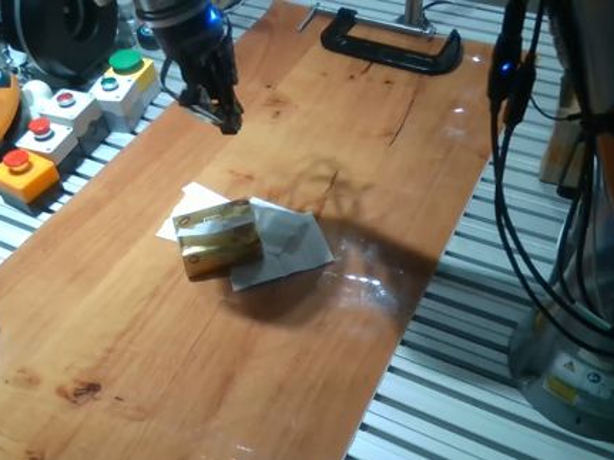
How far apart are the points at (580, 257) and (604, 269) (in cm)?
3.0
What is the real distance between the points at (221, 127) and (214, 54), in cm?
9.2
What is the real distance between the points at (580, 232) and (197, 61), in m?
0.46
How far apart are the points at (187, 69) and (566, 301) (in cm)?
49.0
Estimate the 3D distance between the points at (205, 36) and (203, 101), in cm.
7.3
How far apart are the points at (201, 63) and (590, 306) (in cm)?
50.2
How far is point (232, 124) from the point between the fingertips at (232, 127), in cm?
2.2
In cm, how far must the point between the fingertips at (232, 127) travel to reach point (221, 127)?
2.6
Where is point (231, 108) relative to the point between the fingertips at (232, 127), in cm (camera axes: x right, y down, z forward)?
0.0, -2.0, -1.7
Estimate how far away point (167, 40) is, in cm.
71.9
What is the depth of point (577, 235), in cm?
70.9
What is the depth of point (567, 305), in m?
0.70
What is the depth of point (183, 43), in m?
0.72
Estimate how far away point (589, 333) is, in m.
0.69
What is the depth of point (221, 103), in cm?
79.7
